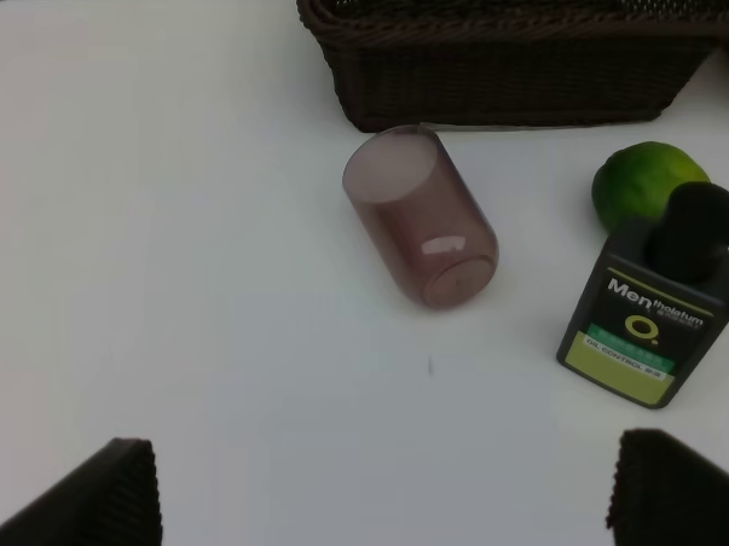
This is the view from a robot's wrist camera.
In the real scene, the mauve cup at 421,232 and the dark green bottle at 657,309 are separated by 5.1 inches, point to point.
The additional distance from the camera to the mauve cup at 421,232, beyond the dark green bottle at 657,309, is 2.6 inches.
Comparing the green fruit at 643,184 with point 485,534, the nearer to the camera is point 485,534.
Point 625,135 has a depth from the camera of 21.1 inches.
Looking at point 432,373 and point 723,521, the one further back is point 432,373.
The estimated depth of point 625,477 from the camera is 4.6 inches.
